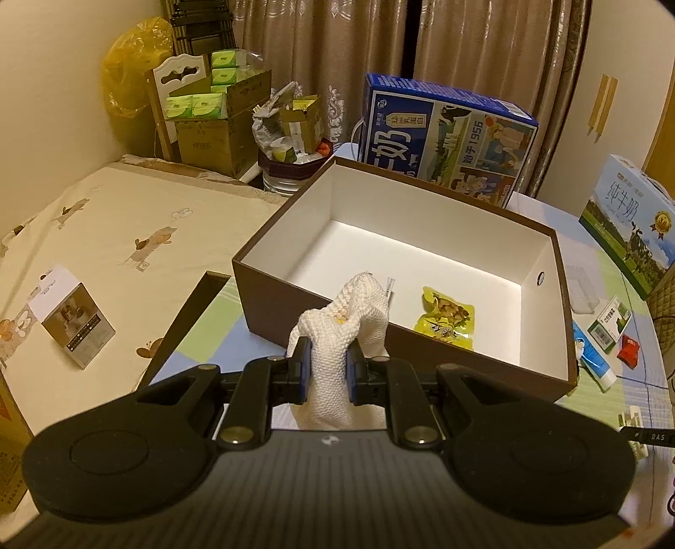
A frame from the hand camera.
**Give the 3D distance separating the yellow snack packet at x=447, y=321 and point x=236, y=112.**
104.8 centimeters

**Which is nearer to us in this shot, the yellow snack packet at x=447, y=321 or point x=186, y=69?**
The yellow snack packet at x=447, y=321

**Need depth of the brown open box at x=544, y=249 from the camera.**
37.5 centimeters

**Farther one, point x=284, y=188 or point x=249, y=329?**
Point x=284, y=188

